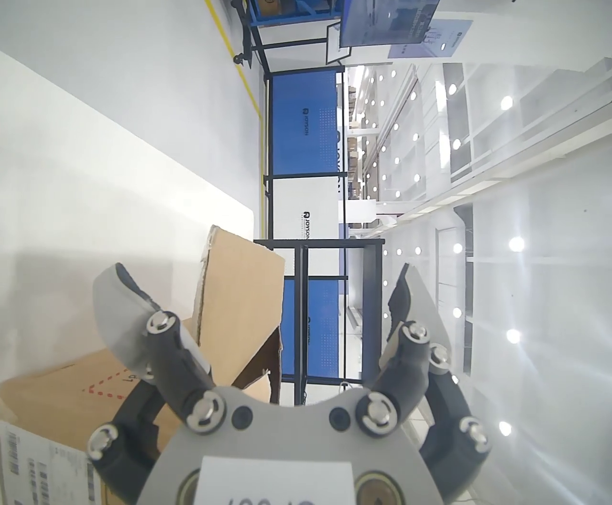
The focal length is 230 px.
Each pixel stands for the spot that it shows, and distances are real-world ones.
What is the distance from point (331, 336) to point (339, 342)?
0.526 feet

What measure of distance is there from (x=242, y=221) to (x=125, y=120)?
0.849m

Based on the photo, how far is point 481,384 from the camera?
4259 millimetres

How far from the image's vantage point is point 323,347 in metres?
3.255

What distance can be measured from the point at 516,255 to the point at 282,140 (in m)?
4.513

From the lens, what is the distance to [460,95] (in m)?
4.074

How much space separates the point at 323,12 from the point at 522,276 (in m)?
4.972

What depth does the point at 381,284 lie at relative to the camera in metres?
0.934

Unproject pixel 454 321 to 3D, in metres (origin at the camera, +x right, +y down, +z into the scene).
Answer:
(3.515, 1.400, 4.811)

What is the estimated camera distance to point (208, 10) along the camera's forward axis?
1619mm

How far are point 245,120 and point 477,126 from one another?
4.298 meters

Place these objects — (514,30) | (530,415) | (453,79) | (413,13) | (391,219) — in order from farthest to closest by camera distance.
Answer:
(391,219) → (453,79) → (530,415) → (514,30) → (413,13)

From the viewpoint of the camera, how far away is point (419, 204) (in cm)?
510.9

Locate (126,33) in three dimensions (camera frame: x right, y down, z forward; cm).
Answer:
(-74.7, -100.8, 92.6)

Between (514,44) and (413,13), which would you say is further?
(514,44)

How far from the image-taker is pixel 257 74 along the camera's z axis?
9.660ft

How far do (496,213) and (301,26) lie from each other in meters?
4.660

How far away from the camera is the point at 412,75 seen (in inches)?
158.97

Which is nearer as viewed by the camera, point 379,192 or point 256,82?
point 256,82

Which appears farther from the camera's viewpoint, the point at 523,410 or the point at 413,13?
the point at 523,410

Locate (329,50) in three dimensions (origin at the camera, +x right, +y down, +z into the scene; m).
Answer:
(0.406, -2.275, 2.410)

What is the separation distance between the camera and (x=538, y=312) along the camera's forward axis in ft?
11.404

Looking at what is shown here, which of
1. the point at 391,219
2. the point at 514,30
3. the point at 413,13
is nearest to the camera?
the point at 413,13
